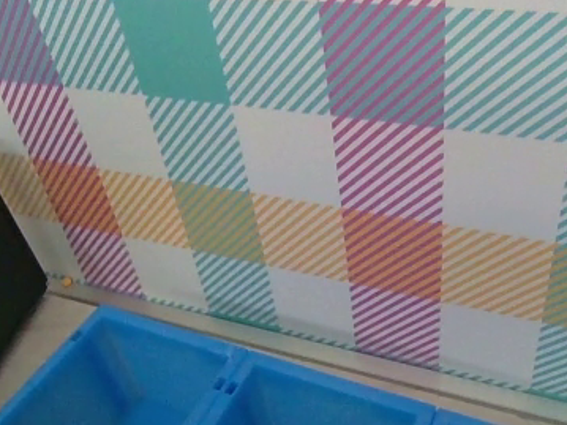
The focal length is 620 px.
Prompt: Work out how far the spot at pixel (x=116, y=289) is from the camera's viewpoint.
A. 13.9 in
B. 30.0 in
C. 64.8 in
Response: B.

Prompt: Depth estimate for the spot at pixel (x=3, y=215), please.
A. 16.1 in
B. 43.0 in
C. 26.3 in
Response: C.

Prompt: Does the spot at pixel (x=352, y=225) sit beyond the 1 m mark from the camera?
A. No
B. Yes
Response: A.

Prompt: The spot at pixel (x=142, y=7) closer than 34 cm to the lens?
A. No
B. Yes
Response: A.

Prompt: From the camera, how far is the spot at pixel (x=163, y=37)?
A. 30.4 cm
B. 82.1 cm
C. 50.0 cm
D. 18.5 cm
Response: C.

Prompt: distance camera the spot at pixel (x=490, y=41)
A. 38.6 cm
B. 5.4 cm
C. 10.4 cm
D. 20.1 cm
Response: A.

